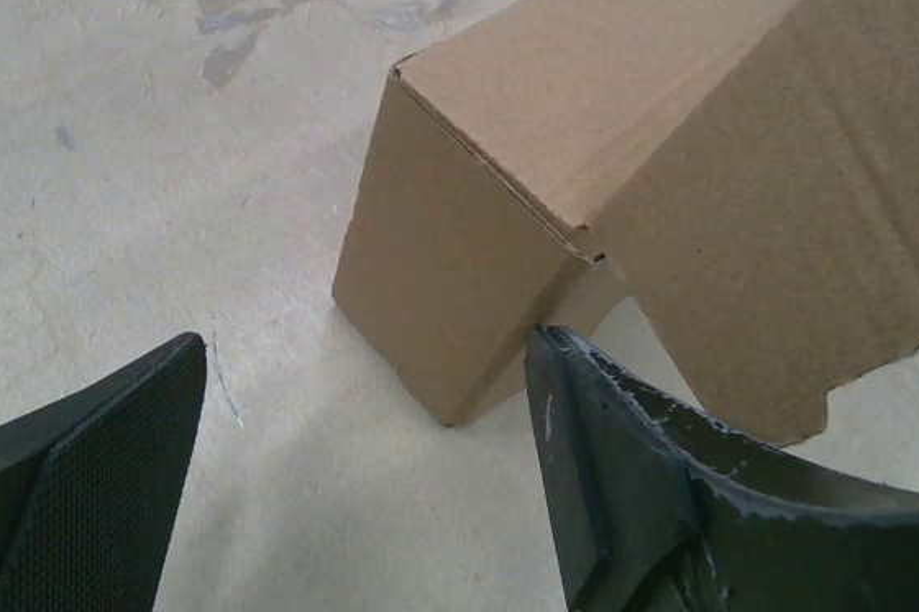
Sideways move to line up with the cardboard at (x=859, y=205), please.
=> Right by 6.0 cm.
